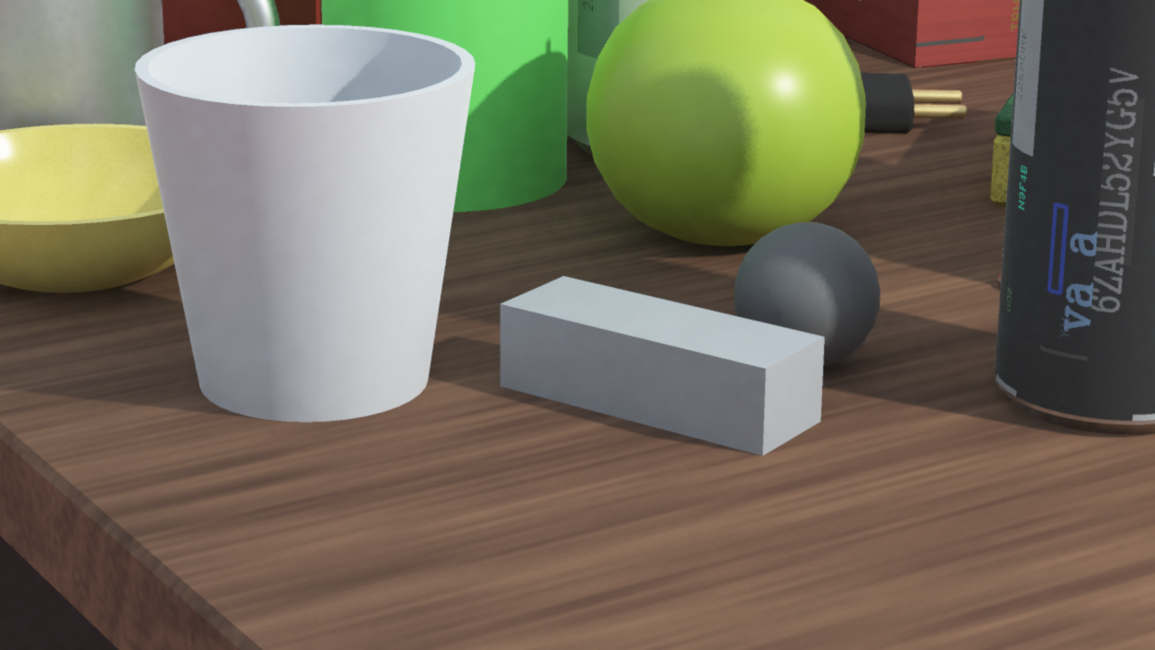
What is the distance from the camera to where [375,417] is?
604 millimetres

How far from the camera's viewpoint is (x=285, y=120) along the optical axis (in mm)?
566

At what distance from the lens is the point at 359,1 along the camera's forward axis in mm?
744

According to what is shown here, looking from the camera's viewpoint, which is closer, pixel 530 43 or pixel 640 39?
pixel 640 39

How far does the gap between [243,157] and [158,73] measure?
0.157ft

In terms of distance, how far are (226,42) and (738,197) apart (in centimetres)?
14.8

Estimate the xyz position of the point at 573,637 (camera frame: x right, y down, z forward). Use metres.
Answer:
(-0.001, 0.060, 0.498)

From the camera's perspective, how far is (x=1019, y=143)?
1.945ft

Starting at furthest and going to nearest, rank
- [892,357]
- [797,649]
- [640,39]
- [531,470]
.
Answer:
[640,39] > [892,357] > [531,470] > [797,649]

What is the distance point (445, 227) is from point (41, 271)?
122mm

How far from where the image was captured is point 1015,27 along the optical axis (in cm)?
93.4

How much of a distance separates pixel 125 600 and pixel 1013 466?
19.6cm

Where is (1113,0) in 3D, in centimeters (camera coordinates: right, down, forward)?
(11.5, -7.0, 56.3)

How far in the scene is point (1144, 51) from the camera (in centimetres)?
56.5

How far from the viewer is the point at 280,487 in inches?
22.24

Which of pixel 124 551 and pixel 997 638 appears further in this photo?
pixel 124 551

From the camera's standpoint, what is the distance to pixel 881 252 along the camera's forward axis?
725 mm
